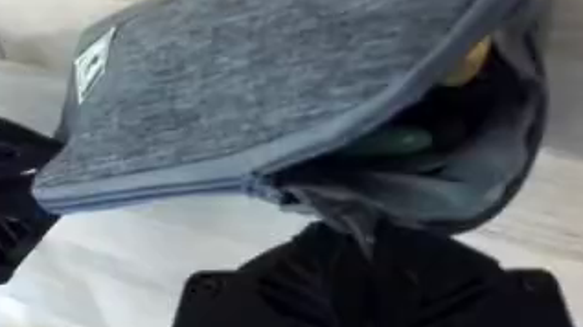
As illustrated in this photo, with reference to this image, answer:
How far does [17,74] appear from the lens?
16.15 inches

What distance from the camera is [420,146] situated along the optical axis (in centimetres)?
23.1

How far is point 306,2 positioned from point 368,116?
0.046 m

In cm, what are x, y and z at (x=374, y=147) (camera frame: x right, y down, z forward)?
(2.9, -0.5, 23.5)

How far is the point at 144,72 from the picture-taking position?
253mm

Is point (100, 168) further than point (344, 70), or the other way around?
point (100, 168)

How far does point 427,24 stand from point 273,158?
62mm

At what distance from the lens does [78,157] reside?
0.267 metres

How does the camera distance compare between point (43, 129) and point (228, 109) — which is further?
point (43, 129)

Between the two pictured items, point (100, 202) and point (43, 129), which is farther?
point (43, 129)

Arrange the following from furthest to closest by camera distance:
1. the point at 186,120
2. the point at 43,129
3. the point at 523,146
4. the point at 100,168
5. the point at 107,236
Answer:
the point at 107,236
the point at 43,129
the point at 100,168
the point at 186,120
the point at 523,146

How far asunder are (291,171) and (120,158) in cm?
7.2

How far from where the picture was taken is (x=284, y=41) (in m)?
0.207

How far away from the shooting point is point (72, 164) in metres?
0.268

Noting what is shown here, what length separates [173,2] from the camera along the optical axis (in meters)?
0.261

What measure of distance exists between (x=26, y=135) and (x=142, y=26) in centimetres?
8.9

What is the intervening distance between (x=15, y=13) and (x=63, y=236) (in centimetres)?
16.7

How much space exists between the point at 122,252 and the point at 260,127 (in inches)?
10.83

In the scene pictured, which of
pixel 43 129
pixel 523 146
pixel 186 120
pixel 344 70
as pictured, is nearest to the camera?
pixel 344 70

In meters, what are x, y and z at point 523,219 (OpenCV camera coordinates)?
(0.099, 0.024, 0.278)

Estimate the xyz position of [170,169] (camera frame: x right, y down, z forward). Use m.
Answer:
(-0.041, 0.002, 0.238)

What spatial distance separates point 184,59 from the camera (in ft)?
0.791

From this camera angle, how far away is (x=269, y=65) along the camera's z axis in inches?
8.25
